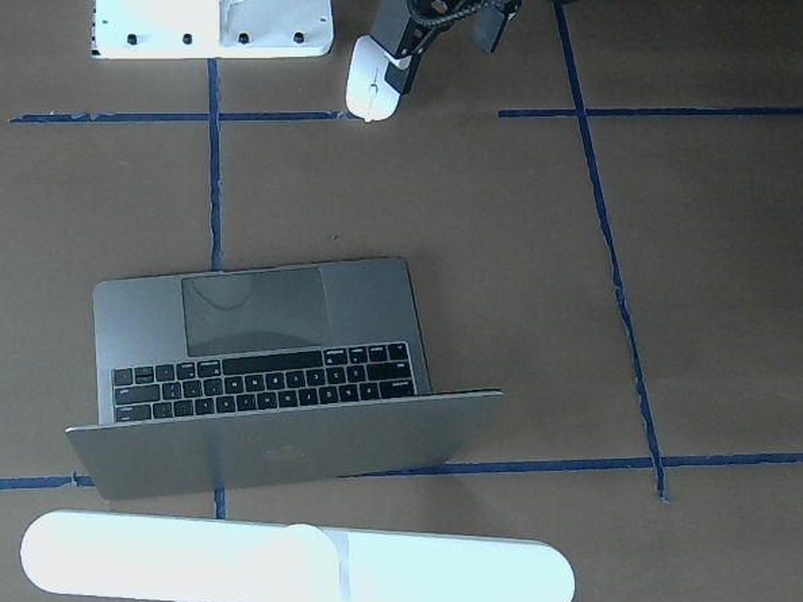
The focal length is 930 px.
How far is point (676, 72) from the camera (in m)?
1.060
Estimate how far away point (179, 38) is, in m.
1.018
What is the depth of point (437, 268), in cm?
93.1
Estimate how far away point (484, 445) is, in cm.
85.9
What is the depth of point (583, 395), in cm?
88.2
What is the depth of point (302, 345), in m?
0.882
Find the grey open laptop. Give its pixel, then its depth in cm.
(172, 398), 85.2 cm
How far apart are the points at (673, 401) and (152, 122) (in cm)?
59.7
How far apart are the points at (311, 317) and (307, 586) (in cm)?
46.0
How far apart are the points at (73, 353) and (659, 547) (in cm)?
56.0
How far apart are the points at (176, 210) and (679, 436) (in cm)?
53.5
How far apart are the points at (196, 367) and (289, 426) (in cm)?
24.2
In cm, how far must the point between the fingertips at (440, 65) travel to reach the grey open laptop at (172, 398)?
36.8
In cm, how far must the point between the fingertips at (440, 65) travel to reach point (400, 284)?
25.8
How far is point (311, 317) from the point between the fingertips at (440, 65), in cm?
27.6
